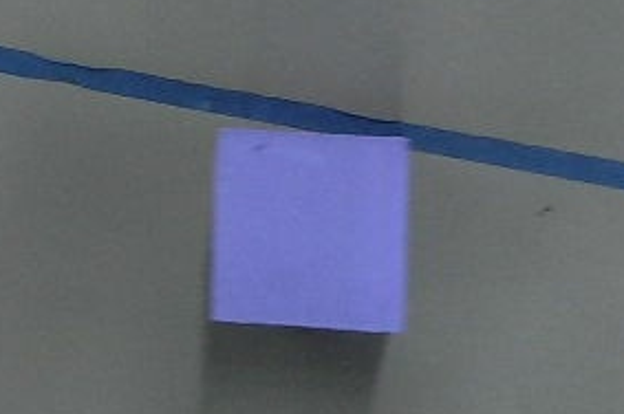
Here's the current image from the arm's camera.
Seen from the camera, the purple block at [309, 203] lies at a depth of 31.5 centimeters.
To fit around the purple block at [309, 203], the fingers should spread 5.9 centimeters.
